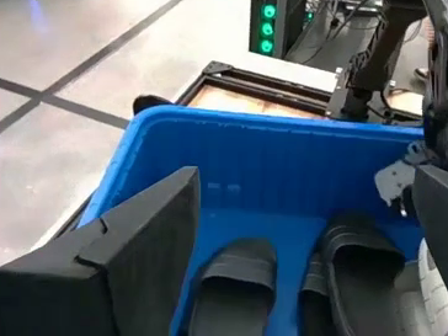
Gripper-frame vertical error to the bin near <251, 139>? down: 15.8 centimeters
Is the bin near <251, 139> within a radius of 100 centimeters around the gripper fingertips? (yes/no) yes
